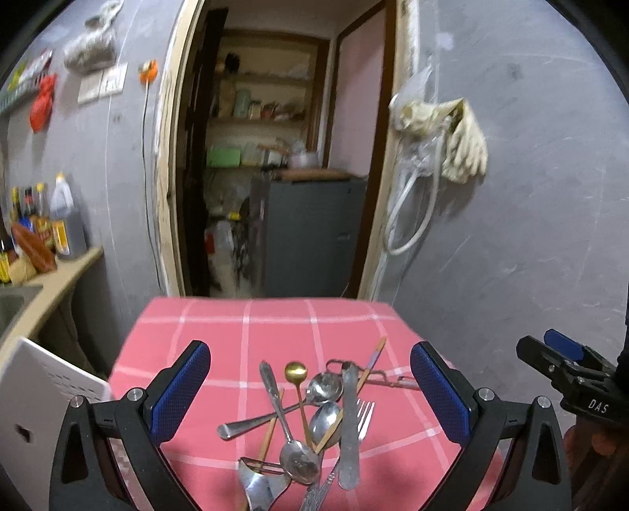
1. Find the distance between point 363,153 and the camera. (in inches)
Roughly 46 in from the viewpoint.
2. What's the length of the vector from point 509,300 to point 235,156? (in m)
roughly 1.74 m
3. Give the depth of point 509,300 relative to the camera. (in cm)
Approximately 45 cm.
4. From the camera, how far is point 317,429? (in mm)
Looks like 233 mm.
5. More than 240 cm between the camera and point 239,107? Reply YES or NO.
NO.
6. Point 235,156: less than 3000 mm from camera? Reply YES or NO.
YES.
